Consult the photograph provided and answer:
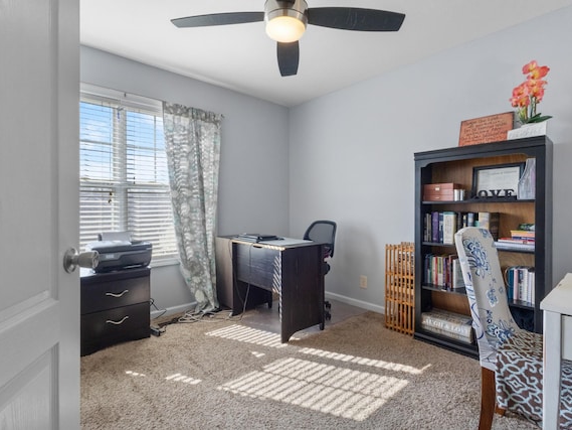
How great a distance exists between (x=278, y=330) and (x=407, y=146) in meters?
2.13

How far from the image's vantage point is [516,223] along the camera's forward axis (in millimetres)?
2397

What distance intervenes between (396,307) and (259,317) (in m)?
1.33

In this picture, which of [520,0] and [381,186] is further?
[381,186]

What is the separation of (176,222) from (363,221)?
1983 millimetres

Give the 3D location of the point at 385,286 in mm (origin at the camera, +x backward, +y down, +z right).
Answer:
(-2957, 667, 929)

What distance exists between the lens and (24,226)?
61cm

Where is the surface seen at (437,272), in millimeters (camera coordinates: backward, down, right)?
(-2644, 479, 1267)

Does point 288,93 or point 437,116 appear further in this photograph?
point 288,93

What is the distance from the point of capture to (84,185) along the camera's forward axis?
9.14 ft

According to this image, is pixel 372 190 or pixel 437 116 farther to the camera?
pixel 372 190

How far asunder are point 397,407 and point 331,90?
10.5 ft

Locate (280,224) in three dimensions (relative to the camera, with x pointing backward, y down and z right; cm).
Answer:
(-430, 12, -7)

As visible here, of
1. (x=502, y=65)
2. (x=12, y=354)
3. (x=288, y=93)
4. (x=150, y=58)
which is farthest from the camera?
(x=288, y=93)

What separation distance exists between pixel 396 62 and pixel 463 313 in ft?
7.74

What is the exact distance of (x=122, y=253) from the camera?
8.39 feet

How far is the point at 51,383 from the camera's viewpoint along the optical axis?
2.36ft

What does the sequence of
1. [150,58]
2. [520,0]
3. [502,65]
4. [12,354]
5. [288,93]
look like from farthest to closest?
[288,93] > [150,58] > [502,65] > [520,0] > [12,354]

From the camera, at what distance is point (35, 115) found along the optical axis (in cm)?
64

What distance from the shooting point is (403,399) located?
183 centimetres

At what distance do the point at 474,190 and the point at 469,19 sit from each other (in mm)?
1274

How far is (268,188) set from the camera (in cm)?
413

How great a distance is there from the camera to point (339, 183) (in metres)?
3.75
